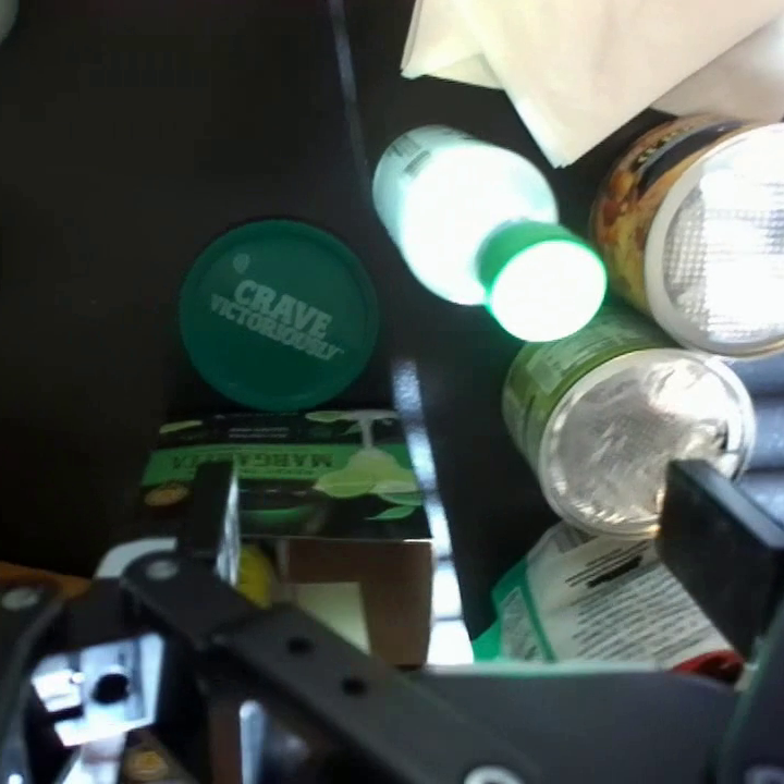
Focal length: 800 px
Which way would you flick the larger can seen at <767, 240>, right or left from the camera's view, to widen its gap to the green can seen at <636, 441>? Right
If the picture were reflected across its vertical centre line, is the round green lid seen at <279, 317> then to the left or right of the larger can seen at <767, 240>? Right
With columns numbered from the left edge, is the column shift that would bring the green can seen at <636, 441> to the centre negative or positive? Negative
